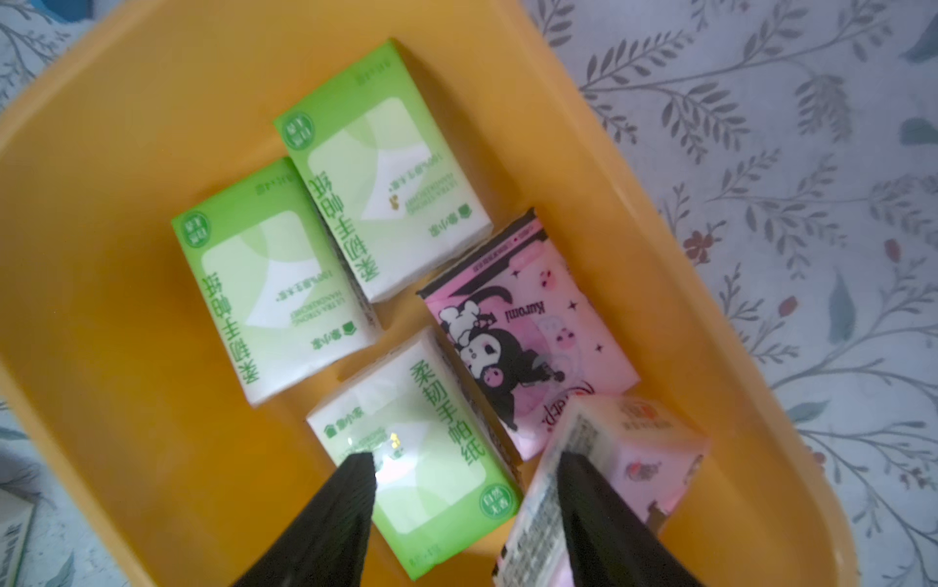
1. Robot gripper question: is the pink packet at (529, 335) more than 3 inches from the fingertips in a straight line? Reply YES or NO.
NO
2. In the camera view, which way is the green tissue packet at (291, 310) from the pink packet at (529, 335): left or right?
left
3. Is the storage box at (141, 125) right or left of the gripper's fingertips from this viewpoint?
left
4. Hey, in this wrist-cam shot, is the storage box at (141, 125) down or up from the pink packet at (529, 335)?
up
5. Moving the storage box at (141, 125) toward the green tissue packet at (291, 310): up or down, as seen in the picture?
down
